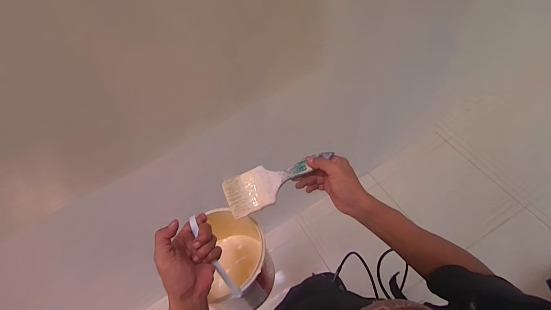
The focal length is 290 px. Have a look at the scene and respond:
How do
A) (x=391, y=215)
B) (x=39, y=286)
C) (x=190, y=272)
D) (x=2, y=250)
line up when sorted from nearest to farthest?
(x=190, y=272) → (x=391, y=215) → (x=2, y=250) → (x=39, y=286)

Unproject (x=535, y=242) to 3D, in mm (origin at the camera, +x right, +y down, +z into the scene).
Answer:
(1260, 426, 1411)

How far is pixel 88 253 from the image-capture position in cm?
164.0

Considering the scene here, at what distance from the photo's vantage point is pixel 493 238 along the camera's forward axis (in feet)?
5.202

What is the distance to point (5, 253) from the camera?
1215mm

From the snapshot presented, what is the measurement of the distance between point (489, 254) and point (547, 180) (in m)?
0.503

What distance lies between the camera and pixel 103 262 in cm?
172.7

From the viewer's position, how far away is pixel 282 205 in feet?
4.965

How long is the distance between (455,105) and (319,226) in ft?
3.644

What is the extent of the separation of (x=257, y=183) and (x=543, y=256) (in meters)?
1.628

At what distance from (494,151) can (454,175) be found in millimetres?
249

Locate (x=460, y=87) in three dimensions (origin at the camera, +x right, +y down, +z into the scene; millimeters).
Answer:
(1102, -401, 1730)

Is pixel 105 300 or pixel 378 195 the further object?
pixel 105 300

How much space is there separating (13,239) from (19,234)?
0.028m

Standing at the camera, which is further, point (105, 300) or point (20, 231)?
point (105, 300)

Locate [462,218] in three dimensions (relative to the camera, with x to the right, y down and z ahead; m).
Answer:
(1.104, 0.372, 1.718)

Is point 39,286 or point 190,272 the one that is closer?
point 190,272

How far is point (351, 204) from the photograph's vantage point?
0.490 m

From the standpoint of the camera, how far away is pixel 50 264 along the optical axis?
1.461m

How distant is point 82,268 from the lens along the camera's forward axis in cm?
162.1

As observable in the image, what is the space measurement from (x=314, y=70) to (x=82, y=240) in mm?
1621

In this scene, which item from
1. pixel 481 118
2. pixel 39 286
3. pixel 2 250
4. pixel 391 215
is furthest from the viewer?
pixel 481 118

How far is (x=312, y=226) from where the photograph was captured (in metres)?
1.523
